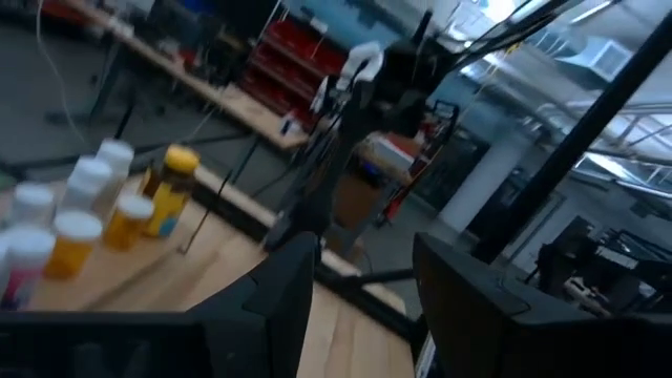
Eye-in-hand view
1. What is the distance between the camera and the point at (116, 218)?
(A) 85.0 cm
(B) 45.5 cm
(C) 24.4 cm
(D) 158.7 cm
(B)
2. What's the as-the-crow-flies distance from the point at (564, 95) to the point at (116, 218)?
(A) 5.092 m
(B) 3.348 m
(A)
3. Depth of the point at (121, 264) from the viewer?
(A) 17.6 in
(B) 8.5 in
(A)
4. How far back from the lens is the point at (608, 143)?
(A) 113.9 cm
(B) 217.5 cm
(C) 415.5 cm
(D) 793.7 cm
(C)
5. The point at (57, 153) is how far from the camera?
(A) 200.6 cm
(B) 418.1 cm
(A)
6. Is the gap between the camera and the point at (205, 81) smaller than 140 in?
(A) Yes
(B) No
(A)
